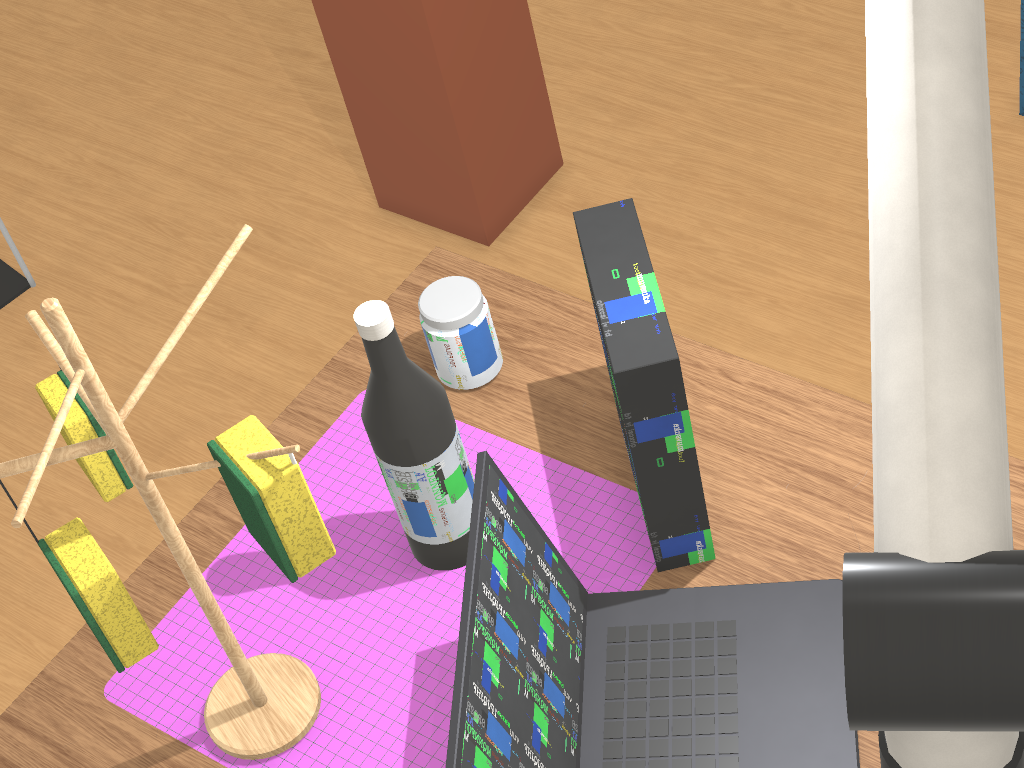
Prompt: How far away from the viewer does the jar at (460, 332) sit in cm?
Response: 176 cm

Prompt: Which lies at the greater depth: the sponge at (84, 429) or pixel (983, 223)?
Response: The sponge at (84, 429)

Prompt: which is deeper pixel (572, 754) or pixel (1011, 220)
Response: Pixel (1011, 220)

Prompt: Is the distance from the camera to pixel (861, 20) smaller than the distance from the camera to pixel (726, 672)?
Response: Nope

Prompt: I want to know how far pixel (516, 705) is from the camera. Give it in cm.
Response: 141 cm

